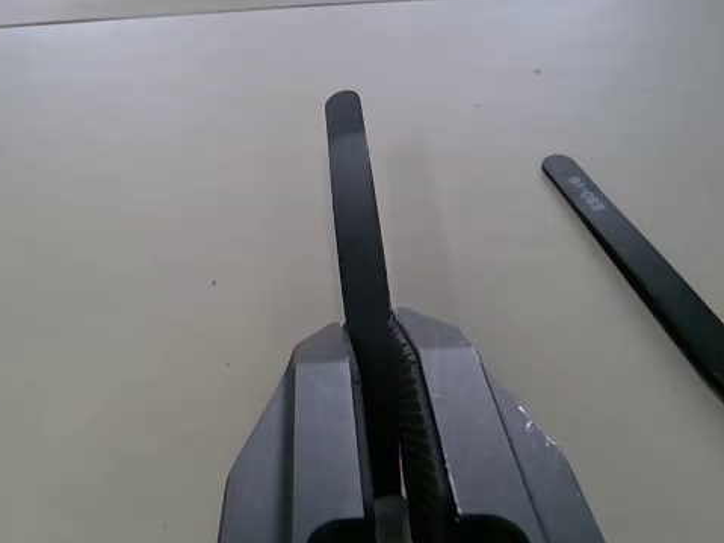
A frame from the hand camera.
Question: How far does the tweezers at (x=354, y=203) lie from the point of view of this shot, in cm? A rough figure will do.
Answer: 11

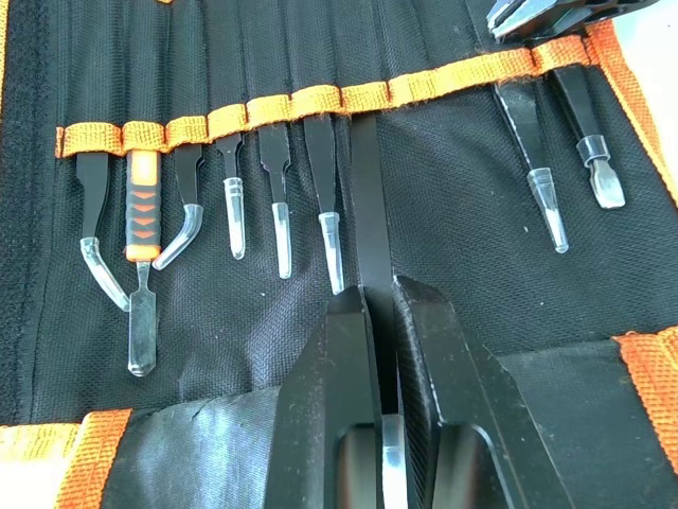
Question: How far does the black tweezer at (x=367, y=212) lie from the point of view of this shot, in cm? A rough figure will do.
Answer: 11

